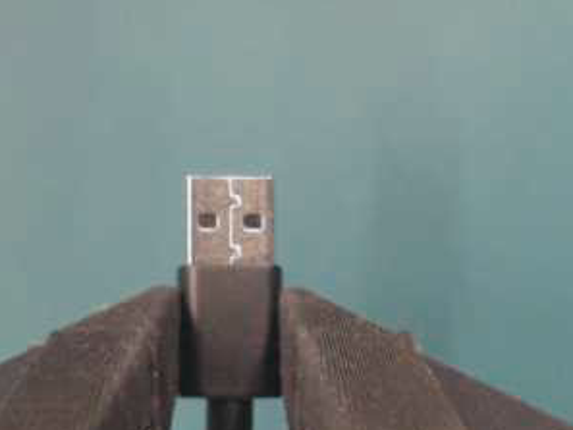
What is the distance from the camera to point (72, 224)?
0.209 meters

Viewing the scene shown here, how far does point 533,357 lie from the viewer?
215 mm

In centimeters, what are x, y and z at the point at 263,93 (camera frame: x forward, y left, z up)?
(21.7, 0.4, 2.1)

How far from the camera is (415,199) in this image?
0.218m

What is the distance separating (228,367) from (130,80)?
0.239 ft

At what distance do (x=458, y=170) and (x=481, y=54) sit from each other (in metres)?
0.021

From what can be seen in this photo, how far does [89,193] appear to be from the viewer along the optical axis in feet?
0.690

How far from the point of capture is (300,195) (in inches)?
8.47

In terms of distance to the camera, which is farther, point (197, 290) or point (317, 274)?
point (317, 274)

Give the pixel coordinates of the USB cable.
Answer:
[228,253]

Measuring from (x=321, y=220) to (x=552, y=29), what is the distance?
5.4cm

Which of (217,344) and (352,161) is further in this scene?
(352,161)

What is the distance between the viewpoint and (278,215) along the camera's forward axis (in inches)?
8.42

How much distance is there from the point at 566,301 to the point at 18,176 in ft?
0.315

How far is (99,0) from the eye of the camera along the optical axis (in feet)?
0.711

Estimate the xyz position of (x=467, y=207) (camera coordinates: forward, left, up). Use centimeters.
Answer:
(21.9, -3.1, 0.1)

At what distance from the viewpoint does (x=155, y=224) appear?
0.692ft

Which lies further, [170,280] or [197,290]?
[170,280]
